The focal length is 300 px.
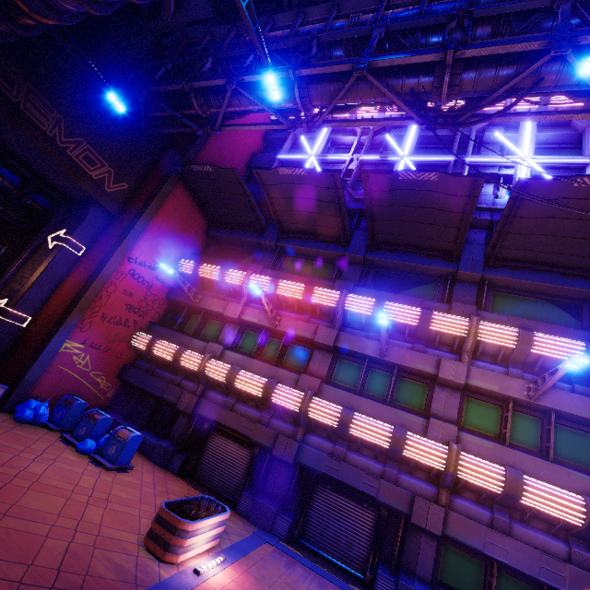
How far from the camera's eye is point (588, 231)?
32.6 feet

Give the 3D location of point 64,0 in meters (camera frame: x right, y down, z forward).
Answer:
(-5.89, -7.51, 7.52)

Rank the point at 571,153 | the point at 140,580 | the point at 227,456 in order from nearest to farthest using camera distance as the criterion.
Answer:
1. the point at 140,580
2. the point at 227,456
3. the point at 571,153

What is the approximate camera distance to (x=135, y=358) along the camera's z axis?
15.7 m

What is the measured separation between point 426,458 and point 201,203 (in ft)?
53.7

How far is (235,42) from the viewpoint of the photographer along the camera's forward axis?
13414 mm

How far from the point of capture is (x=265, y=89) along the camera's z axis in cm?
1143

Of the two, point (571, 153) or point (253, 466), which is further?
point (571, 153)

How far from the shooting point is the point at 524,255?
1172 centimetres

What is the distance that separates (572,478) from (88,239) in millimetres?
20854

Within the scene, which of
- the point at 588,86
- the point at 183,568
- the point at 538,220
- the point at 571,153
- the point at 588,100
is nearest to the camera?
the point at 183,568

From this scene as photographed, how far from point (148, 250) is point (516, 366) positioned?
55.5ft

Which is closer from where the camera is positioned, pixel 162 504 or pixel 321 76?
pixel 162 504

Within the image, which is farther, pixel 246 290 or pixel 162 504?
pixel 246 290

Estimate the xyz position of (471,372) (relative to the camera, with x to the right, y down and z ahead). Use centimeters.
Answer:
(644, 284, 1076)

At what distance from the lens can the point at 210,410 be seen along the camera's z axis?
1282 cm

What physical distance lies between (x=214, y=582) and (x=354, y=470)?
5476 millimetres

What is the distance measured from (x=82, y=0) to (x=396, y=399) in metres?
15.2

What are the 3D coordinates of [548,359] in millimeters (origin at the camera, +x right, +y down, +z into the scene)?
(8772, 2221, 10227)

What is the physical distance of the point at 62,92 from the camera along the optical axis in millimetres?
12273

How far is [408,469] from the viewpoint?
33.7 ft

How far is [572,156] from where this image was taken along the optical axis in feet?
44.0

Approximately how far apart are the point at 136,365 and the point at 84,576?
11379 millimetres
